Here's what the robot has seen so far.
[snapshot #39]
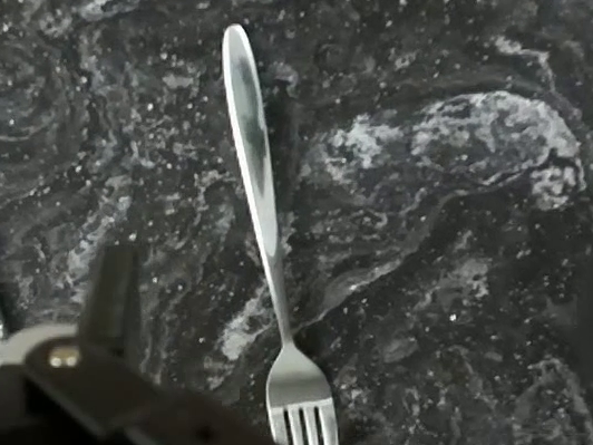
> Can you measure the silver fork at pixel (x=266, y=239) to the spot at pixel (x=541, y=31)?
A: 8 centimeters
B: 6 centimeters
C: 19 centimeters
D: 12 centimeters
D
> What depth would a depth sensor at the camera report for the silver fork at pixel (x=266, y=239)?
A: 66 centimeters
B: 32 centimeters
B
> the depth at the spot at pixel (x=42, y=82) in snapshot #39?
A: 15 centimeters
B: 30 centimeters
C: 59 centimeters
B
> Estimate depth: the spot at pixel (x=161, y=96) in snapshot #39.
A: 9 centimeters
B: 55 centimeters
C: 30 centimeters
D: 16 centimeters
C
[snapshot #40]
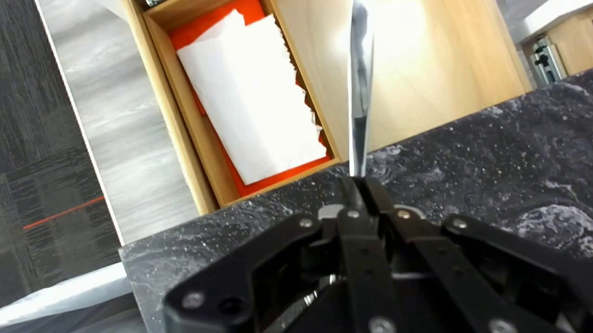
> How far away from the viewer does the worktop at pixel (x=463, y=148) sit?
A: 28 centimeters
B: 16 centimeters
A
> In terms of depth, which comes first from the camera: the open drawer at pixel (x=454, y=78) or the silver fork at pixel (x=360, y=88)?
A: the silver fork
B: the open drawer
A
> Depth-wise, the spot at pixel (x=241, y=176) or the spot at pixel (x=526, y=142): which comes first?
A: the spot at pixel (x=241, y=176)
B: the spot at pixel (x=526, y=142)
B
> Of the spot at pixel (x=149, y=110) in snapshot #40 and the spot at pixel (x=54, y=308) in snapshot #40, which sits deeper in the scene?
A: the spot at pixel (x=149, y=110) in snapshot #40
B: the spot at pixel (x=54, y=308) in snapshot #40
A
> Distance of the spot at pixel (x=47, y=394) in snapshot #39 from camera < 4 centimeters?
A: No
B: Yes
A
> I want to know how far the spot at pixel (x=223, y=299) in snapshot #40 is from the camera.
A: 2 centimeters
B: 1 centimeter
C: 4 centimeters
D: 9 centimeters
D
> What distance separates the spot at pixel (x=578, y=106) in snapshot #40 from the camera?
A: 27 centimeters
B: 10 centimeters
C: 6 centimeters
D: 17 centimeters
A
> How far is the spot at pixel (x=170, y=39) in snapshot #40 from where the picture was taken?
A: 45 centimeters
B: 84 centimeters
A
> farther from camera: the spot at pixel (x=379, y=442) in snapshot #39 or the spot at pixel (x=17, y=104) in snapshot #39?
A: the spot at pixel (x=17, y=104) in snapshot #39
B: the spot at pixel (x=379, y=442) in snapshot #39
B
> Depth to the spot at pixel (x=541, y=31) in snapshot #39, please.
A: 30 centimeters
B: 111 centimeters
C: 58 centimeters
A
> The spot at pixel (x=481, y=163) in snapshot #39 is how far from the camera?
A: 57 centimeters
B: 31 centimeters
B
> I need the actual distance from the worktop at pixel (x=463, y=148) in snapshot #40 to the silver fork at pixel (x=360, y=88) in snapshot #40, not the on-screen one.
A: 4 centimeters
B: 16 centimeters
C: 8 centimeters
B
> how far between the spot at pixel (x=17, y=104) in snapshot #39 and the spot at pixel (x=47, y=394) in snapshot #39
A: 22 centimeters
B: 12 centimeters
A
